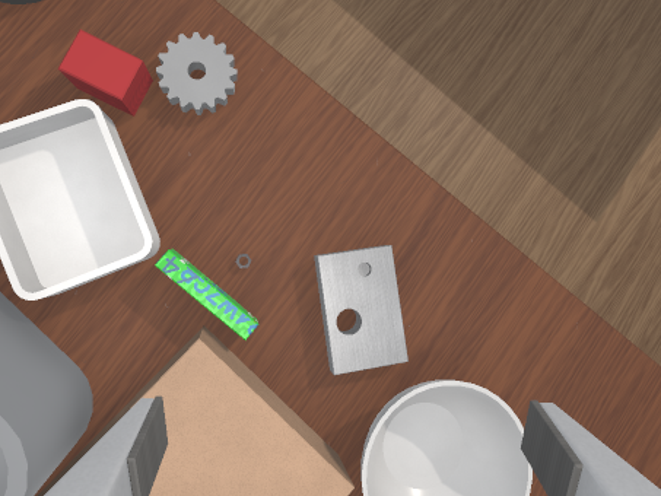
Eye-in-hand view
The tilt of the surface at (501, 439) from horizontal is 63 deg.
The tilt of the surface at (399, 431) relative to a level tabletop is 2 deg.
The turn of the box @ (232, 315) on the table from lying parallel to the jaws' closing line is 40 deg.
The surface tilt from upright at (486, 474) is 37 deg.
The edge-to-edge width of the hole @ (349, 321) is 1.8 cm.
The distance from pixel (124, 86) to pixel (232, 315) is 16.0 cm.
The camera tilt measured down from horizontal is 78 deg.
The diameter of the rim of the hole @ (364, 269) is 1.0 cm.
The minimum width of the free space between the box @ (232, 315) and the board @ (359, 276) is 4.7 cm.
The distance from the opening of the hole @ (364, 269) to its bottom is 0.5 cm.
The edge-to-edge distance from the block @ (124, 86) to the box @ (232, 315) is 9.7 cm.
